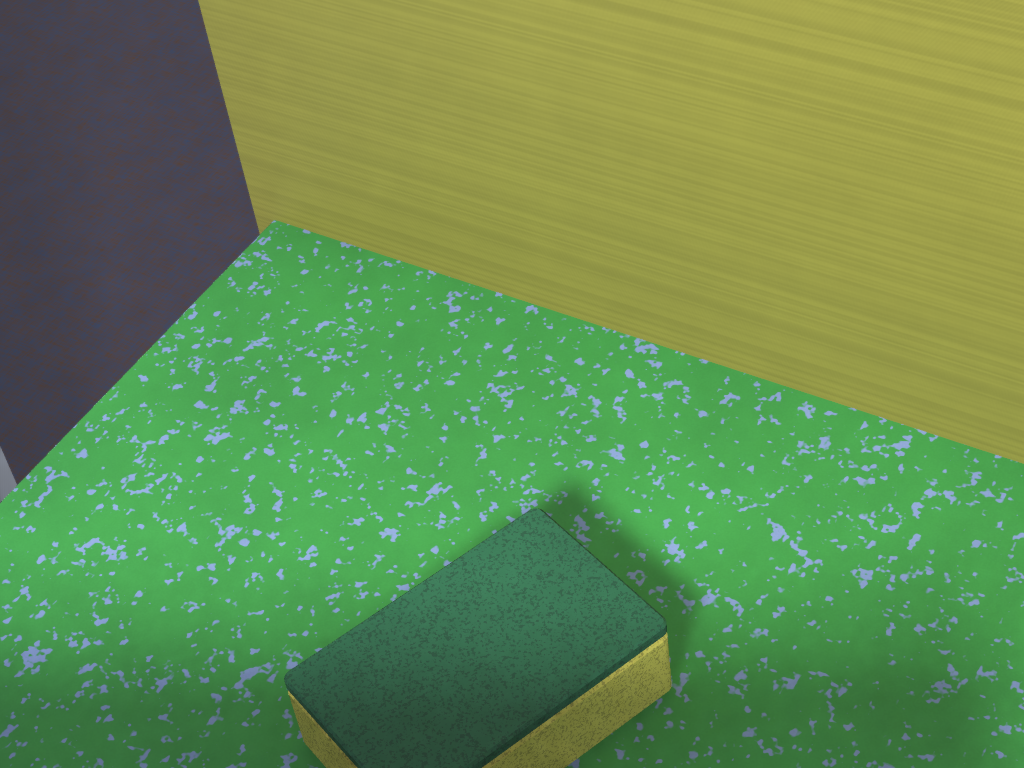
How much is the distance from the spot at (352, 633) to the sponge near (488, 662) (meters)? 0.051 metres
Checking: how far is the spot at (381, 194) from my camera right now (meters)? 0.844 metres from the camera.
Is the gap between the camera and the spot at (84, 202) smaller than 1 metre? no
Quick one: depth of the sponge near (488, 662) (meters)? The depth is 0.656 metres.
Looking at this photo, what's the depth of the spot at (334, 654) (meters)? 0.666 metres or so.
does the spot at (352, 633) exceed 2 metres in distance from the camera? no
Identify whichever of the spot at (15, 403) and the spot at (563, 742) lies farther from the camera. The spot at (15, 403) is deeper.
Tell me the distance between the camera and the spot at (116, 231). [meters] Roughly 2.008 metres from the viewpoint.
